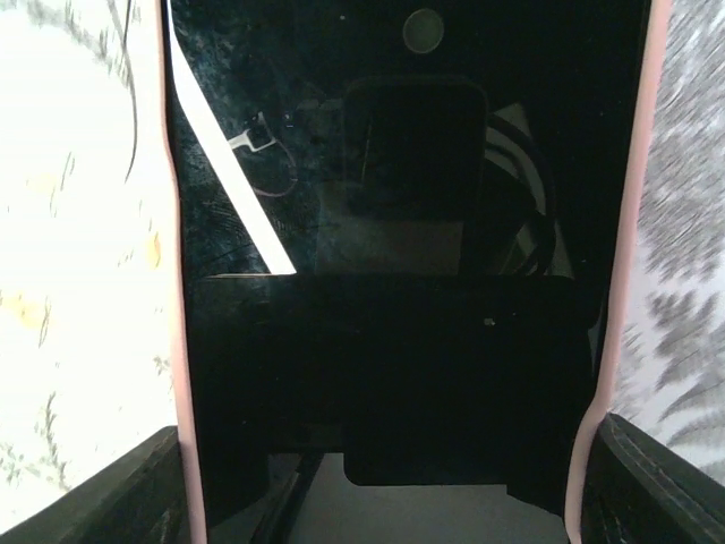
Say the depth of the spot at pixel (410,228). Approx. 89 mm
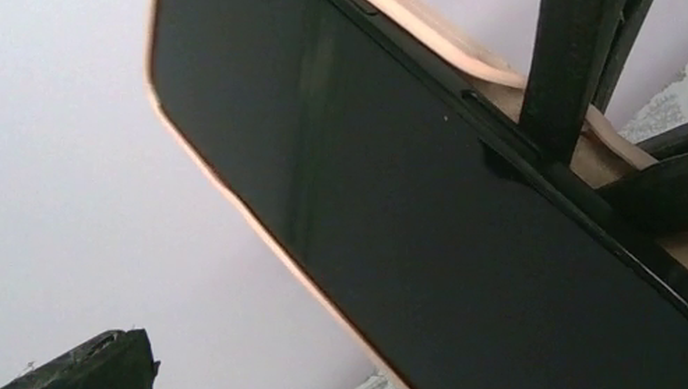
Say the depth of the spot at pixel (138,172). Approx. 403 mm
